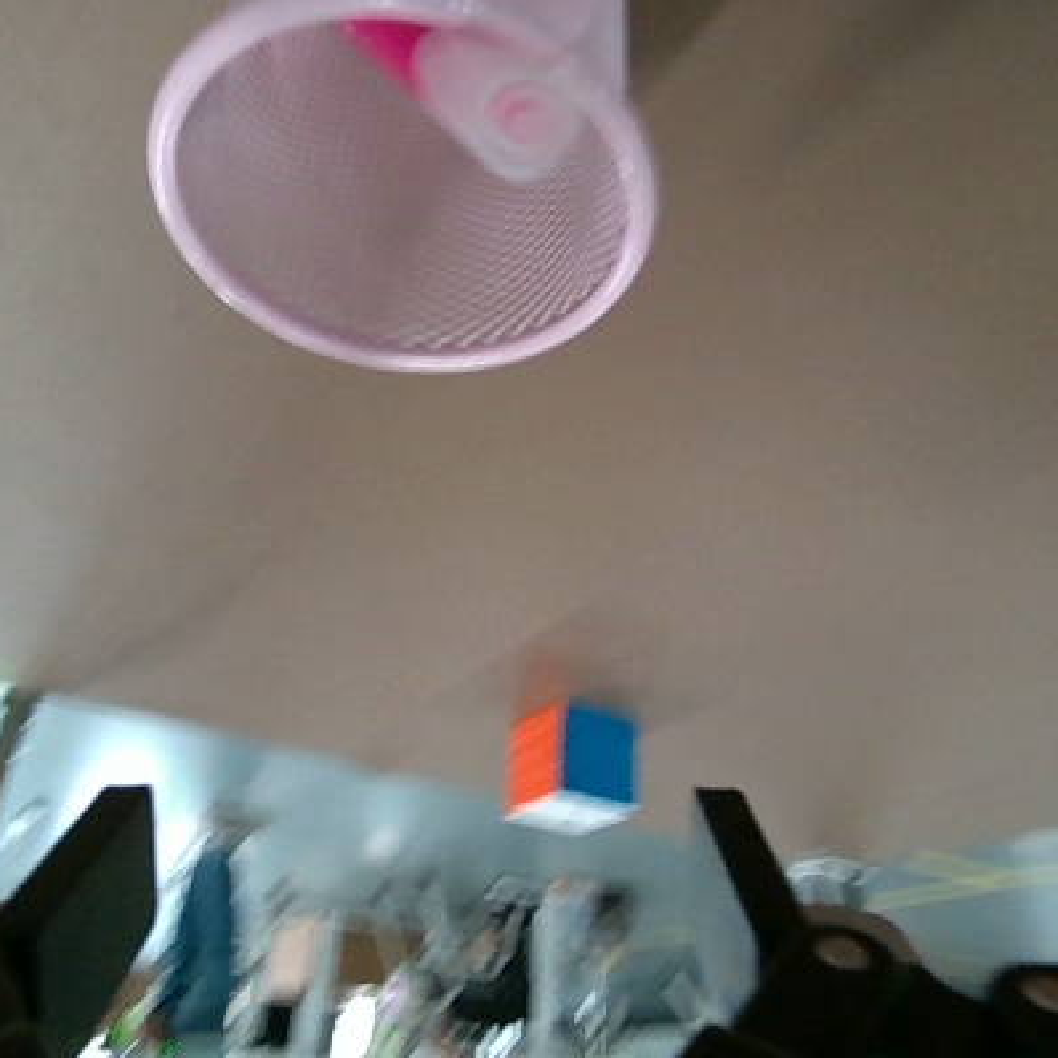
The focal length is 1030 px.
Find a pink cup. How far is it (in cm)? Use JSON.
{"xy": [408, 128], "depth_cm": 24.0}
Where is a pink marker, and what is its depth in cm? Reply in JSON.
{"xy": [471, 91], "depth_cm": 20.3}
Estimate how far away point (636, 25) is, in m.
0.26
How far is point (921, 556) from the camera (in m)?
0.48
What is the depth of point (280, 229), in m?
0.21
